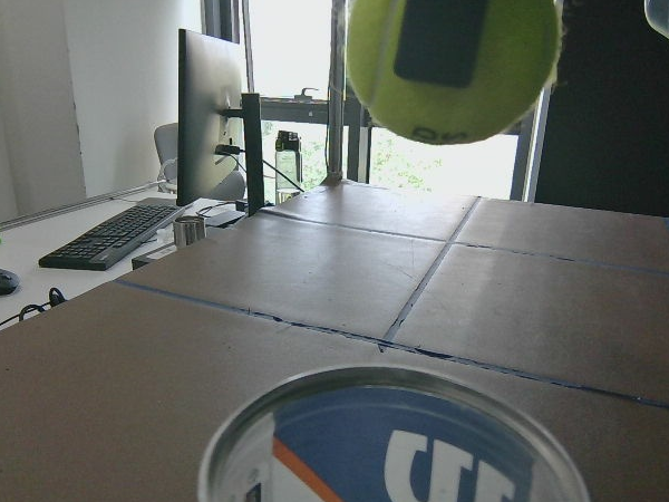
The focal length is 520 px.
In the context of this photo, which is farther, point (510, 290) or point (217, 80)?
point (217, 80)

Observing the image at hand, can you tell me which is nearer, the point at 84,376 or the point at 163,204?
the point at 84,376

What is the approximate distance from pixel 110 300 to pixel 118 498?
35.0 centimetres

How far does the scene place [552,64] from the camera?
127 mm

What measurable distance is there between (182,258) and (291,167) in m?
0.616

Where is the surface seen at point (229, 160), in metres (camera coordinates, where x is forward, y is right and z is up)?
(1.273, -0.258, 0.223)

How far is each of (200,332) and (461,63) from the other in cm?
52.3

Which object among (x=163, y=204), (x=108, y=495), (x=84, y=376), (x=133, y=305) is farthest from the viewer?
(x=163, y=204)

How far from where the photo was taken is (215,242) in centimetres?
90.4

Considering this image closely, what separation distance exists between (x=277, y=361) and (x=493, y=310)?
29.8cm

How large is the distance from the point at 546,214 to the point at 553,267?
0.356 meters

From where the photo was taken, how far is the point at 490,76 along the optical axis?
12.6 cm

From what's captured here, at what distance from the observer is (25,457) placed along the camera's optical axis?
399 millimetres

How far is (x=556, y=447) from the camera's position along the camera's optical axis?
0.423 meters

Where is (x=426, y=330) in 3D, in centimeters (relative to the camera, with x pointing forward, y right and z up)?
(61.3, 10.9, -9.4)

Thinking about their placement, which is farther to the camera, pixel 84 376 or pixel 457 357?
pixel 457 357

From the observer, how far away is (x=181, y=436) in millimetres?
427

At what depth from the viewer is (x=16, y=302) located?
881 millimetres

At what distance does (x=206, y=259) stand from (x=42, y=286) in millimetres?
358

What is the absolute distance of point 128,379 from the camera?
504mm

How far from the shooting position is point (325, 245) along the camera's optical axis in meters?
0.899

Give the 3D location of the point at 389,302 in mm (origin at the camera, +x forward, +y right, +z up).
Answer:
(686, 73, -69)

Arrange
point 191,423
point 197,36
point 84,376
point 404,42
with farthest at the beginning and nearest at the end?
point 197,36
point 84,376
point 191,423
point 404,42
